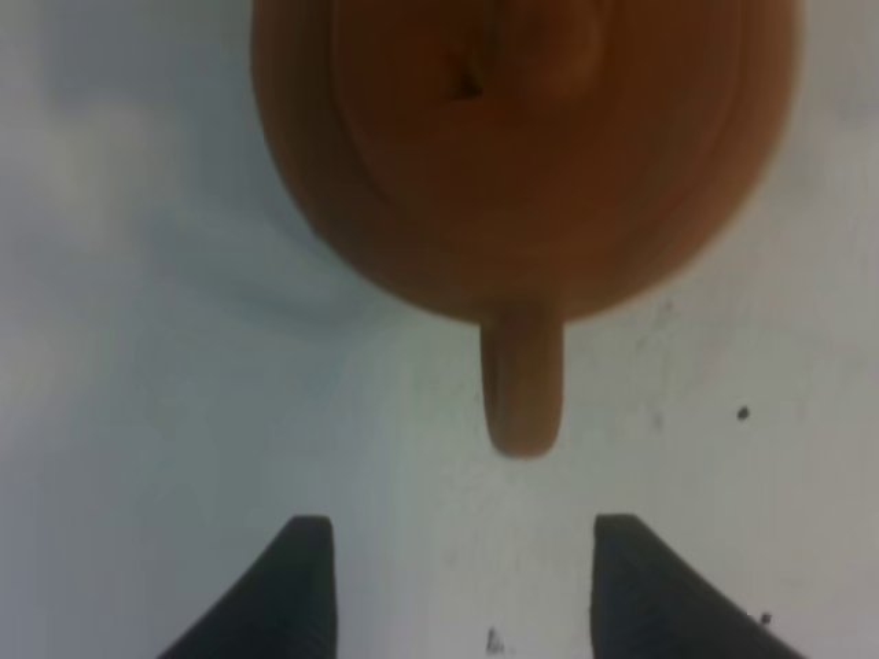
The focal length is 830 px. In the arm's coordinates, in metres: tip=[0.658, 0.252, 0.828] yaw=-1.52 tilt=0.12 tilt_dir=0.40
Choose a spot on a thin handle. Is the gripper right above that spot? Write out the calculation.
Thin handle: at (523, 342)
Going straight down, the gripper lands at: (473, 367)
Error right in the picture: about 0.009 m
Error up in the picture: about 0.023 m
Picture right, in the arm's axes = (cos(yaw), sin(yaw)) = (cos(-1.52), sin(-1.52)) = (0.051, -0.999)
Picture up, in the arm's axes = (-sin(yaw), cos(yaw)) = (0.999, 0.051)
Move = error right * picture right + error up * picture up = 0.009 * (0.051, -0.999) + 0.023 * (0.999, 0.051) = (0.023, -0.008) m
Goal = tip + move = (0.658, 0.252) + (0.023, -0.008) = (0.681, 0.244) m
Length of the move = sqrt(0.023^2 + (-0.008)^2) = 0.024 m
Lined up (within 0.02 m)? 0.024 >= 0.02, so no
